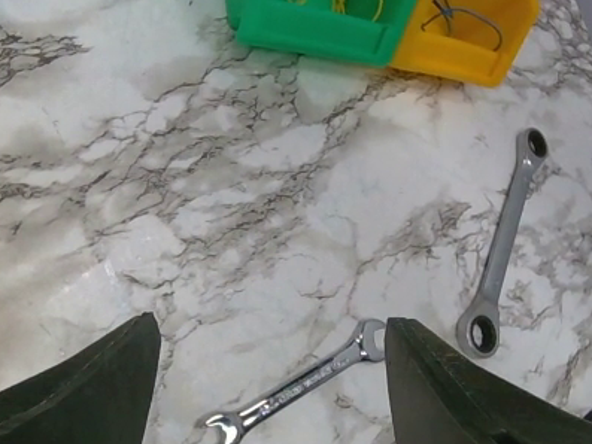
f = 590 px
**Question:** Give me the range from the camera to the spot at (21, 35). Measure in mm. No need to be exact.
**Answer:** 322

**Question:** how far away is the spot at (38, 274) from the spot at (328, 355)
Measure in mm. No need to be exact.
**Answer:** 179

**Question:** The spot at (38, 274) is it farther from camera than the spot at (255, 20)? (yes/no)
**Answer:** No.

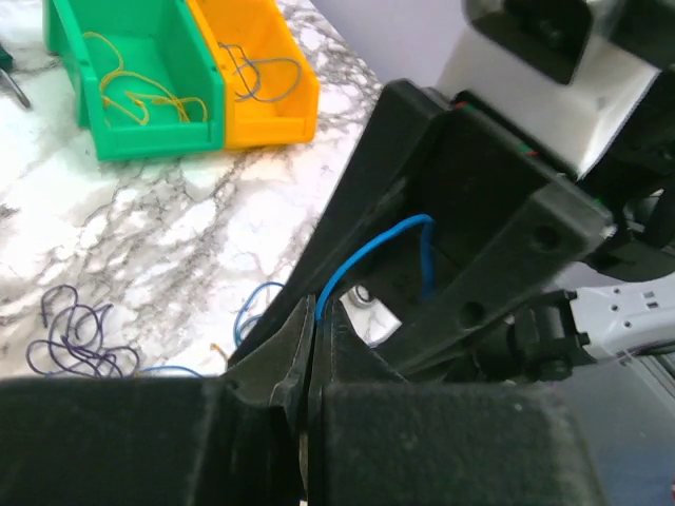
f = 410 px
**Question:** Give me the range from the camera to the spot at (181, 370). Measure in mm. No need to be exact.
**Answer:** 345

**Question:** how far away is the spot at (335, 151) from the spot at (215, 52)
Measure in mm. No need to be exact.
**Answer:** 202

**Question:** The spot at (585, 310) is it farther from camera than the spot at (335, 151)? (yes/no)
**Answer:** No.

